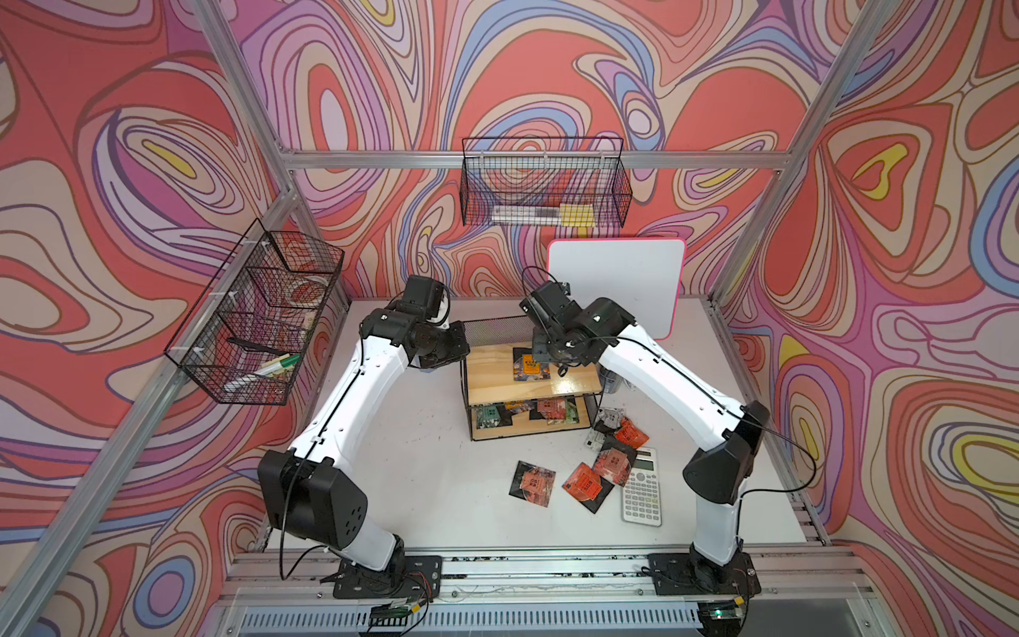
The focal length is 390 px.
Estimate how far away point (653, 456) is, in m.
0.893
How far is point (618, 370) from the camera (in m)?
0.528
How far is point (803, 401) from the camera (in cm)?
88.7
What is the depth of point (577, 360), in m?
0.699
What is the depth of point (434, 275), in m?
1.194
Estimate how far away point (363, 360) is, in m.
0.508
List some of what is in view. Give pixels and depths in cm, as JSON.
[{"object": "white patterned tea bag", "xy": [611, 417], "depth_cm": 93.9}, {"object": "green tea bag lower shelf", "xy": [486, 417], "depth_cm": 94.5}, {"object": "yellow sticky notes", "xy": [570, 211], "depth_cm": 92.4}]
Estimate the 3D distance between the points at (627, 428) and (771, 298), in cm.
51.8
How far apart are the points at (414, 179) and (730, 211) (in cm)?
83.0
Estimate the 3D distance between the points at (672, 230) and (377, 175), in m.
0.796
